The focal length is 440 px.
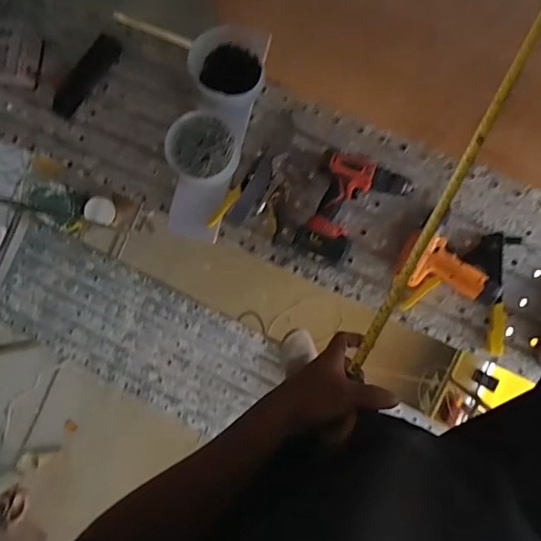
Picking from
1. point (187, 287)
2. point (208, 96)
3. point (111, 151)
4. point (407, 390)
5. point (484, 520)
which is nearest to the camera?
point (484, 520)

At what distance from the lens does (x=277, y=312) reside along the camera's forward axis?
2.68 m

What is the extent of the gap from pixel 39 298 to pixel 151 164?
78.4 centimetres

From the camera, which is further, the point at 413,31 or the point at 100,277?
the point at 100,277

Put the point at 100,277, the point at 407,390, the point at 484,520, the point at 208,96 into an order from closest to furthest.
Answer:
the point at 484,520 → the point at 208,96 → the point at 100,277 → the point at 407,390

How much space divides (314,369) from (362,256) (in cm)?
53.1

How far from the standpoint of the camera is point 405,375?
2402mm

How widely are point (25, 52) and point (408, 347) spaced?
2.15m

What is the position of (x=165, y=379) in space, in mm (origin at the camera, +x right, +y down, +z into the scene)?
(-349, 365, 1458)

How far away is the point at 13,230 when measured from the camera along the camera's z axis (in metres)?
1.48

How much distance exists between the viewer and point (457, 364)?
2269 mm

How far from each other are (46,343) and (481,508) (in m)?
1.48

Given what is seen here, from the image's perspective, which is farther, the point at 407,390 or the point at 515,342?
the point at 407,390

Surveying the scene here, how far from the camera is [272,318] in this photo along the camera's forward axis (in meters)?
2.69

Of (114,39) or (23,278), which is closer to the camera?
(114,39)

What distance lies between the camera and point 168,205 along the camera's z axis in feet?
3.40

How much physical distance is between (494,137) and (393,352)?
1505 mm

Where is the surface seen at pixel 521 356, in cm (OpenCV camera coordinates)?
(52.8, 18.1, 91.9)

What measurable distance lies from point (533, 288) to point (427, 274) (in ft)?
0.74

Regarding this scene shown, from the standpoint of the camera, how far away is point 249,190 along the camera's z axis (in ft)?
3.18

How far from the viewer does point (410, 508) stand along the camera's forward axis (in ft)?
0.98

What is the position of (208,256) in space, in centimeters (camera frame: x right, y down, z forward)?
(-37.7, -8.2, 264.8)

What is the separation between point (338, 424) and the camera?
46.3cm
